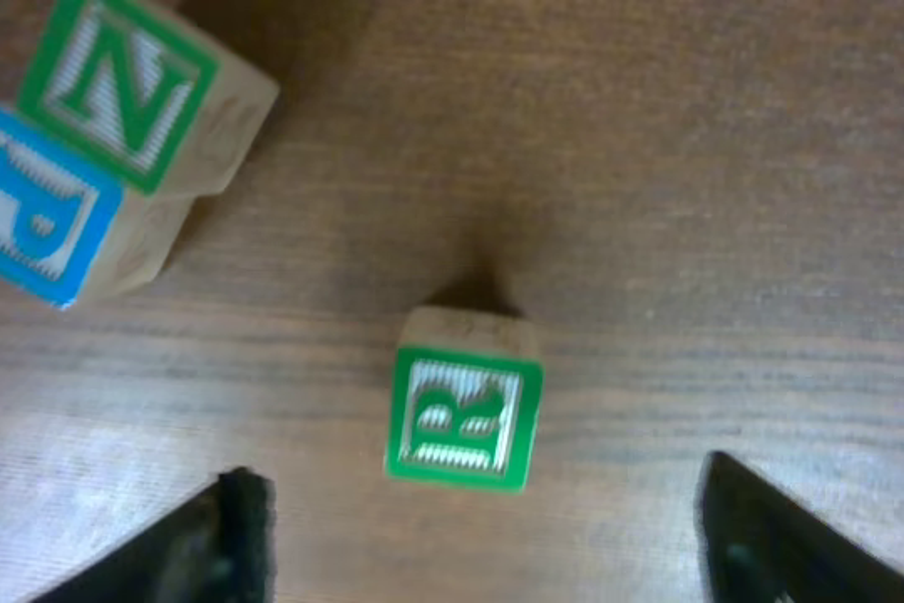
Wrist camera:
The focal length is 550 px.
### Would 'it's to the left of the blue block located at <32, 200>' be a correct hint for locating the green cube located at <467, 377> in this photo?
no

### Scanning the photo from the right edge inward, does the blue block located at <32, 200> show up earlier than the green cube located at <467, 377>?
no

